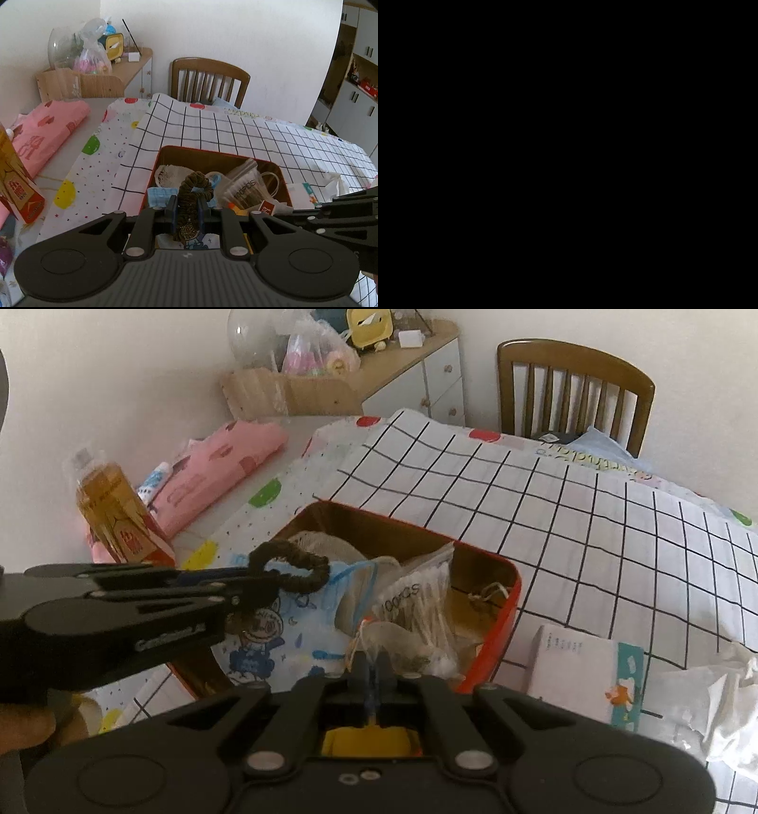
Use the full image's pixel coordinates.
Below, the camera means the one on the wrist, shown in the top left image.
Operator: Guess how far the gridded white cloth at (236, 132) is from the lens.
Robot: Looks like 40.9 centimetres.
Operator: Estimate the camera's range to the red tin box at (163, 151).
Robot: 24.3 centimetres.
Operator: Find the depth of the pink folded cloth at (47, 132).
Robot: It's about 30.3 centimetres away.
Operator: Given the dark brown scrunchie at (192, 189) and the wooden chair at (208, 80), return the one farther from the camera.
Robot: It would be the wooden chair.
